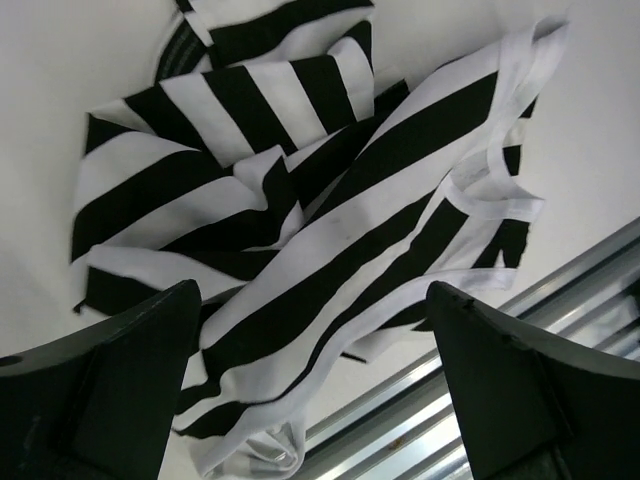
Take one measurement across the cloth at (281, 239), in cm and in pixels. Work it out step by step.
Actual span ≈ 23.6 cm
Edges: (75, 219), (518, 263)
Apparent span = √((518 − 75)² + (263 − 219)²) = 445 px
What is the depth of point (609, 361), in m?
0.078
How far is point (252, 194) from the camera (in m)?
0.182
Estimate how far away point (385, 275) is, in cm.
20.7
